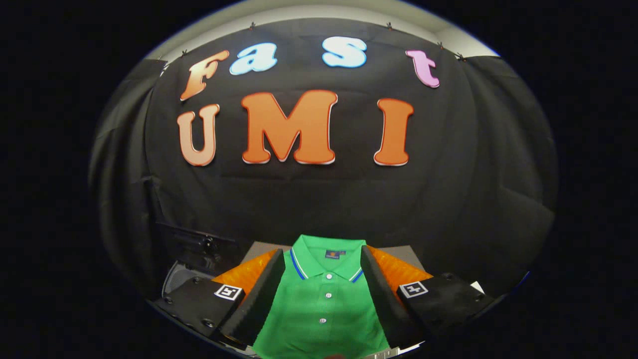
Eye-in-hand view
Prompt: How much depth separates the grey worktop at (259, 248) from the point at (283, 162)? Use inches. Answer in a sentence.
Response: I'd say 11.4 inches.

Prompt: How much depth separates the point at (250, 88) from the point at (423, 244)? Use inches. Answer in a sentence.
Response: I'd say 11.5 inches.

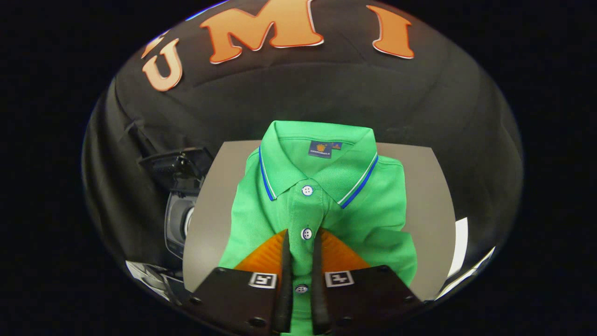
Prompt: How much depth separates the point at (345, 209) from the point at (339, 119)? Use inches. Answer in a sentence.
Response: I'd say 17.8 inches.

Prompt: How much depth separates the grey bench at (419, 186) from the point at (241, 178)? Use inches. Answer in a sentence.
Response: I'd say 2.1 inches.

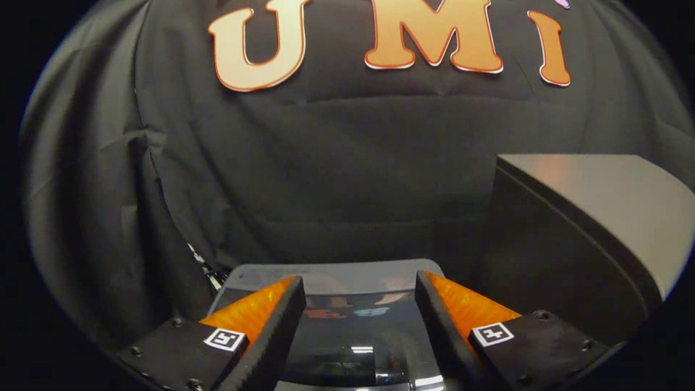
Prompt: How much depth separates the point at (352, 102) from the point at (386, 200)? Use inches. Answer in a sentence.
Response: I'd say 5.1 inches.

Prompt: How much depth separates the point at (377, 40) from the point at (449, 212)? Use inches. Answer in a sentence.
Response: I'd say 8.9 inches.

